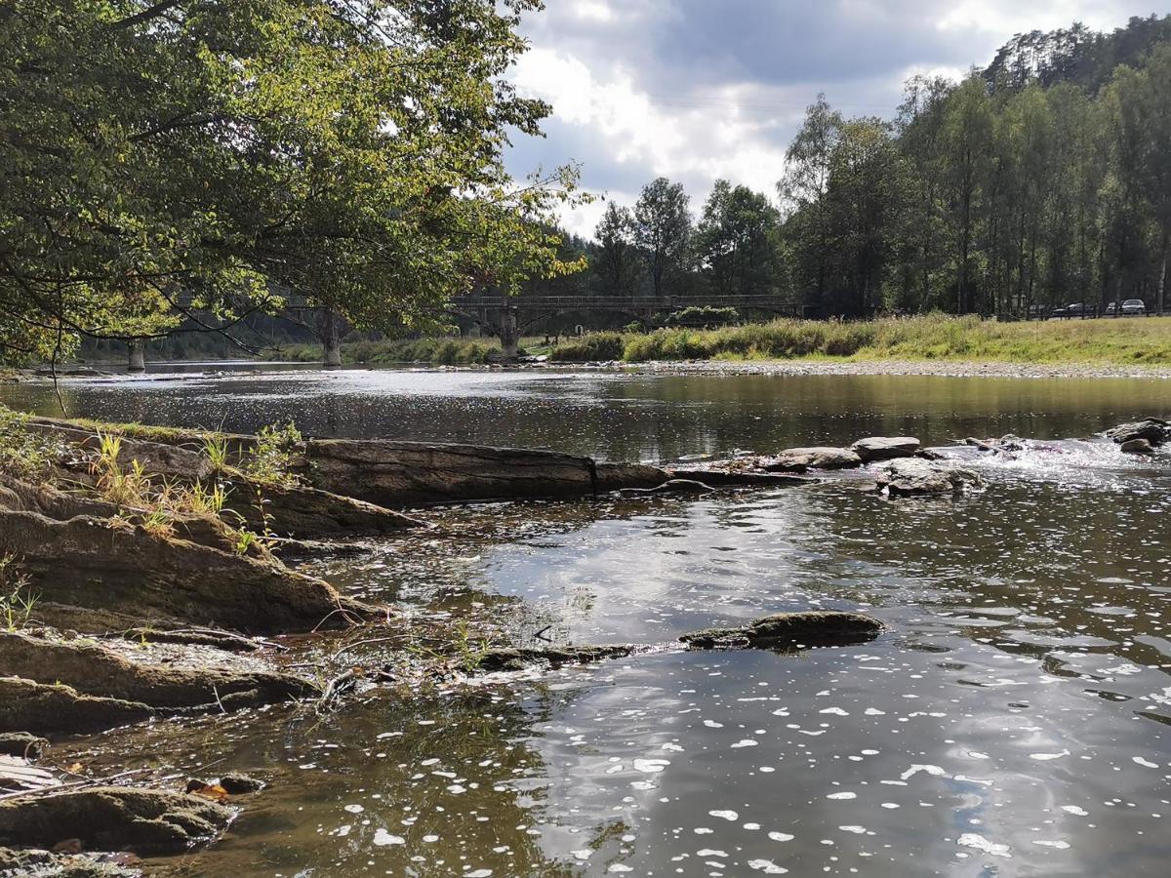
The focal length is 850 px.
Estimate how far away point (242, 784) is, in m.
5.02
